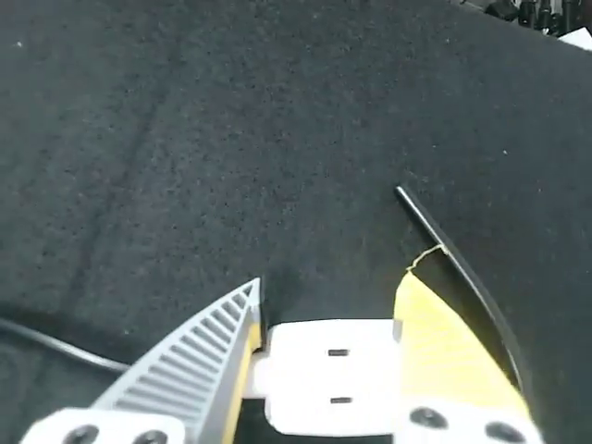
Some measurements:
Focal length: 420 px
(1) What's the depth of the point at <177, 399> in this frame? No need to be exact.
Solution: 3 inches
(2) How far are the point at <196, 358> and the point at <86, 427> from each other? No need to be exact.
Solution: 1 inch
(3) From where this photo was taken, how far away is the point at <208, 393>?
[A] 2 inches [B] 3 inches [C] 6 inches [D] 11 inches
Solution: B
(4) The point at <86, 427> or the point at <196, 358>: which one is farther away from the camera?
[A] the point at <196, 358> [B] the point at <86, 427>
Solution: A
(5) distance camera the point at <206, 367>
No need to be exact.
Solution: 4 inches
(6) How far away from the viewer does the point at <191, 343> sit?
[A] 7 inches [B] 2 inches [C] 4 inches [D] 12 inches
Solution: C
(7) The point at <187, 369> is how far from the camera? No need to be exact.
Solution: 4 inches
